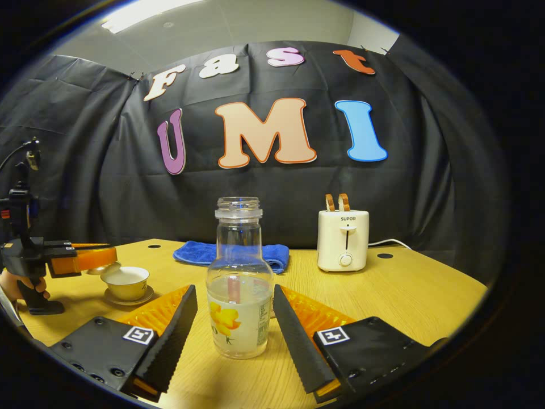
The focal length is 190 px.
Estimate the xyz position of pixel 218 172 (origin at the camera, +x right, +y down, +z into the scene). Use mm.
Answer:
(-212, -144, 691)

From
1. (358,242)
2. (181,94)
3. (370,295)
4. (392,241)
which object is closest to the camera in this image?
(370,295)

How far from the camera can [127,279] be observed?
8.14 inches

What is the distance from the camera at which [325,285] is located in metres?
0.34

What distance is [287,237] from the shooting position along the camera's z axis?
654 millimetres

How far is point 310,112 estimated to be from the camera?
60.6cm

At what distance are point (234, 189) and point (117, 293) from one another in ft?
1.84

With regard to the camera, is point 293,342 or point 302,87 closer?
point 293,342

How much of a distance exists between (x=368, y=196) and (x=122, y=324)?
690 millimetres

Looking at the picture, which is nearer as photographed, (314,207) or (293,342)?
(293,342)

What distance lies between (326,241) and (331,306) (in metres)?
0.19

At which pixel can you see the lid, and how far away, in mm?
(101,268), 165 mm

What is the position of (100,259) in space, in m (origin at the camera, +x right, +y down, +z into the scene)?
(-0.253, 0.095, 0.168)

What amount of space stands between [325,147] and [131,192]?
1.01 m

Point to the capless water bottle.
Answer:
(239, 301)

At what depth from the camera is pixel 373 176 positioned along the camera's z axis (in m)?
0.58

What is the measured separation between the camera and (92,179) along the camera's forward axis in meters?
0.76

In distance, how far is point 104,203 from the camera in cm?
85.0

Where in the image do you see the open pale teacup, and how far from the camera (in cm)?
[126, 281], 19.9 cm

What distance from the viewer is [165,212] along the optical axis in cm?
75.4
